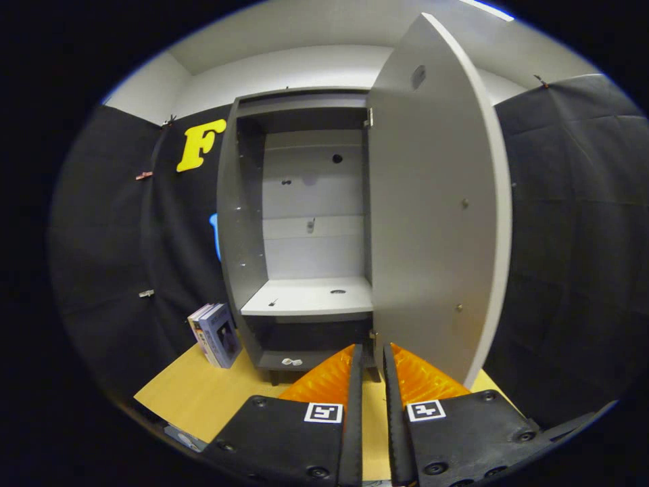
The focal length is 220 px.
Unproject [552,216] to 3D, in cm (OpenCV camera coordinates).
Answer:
(83.2, -13.4, 48.8)

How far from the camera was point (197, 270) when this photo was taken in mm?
892

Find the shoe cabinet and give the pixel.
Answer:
[238,222]

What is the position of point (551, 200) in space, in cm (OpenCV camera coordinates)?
(83.3, -21.0, 48.4)

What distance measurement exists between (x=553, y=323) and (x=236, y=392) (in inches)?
45.16

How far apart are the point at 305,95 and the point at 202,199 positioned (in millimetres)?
677

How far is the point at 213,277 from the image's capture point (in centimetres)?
89.9

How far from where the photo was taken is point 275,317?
758 millimetres

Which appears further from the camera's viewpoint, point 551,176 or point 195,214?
point 195,214

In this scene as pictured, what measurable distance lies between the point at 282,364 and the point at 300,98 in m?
0.790

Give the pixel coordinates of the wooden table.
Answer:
(204, 396)

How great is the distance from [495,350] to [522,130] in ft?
4.116

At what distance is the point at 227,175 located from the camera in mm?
454

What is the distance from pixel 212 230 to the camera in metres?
0.887

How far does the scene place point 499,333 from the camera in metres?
0.732

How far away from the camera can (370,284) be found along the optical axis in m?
0.636

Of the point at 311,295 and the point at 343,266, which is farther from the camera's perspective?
the point at 343,266

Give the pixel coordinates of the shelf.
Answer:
(311, 297)

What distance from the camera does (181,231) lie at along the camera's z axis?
0.876 metres
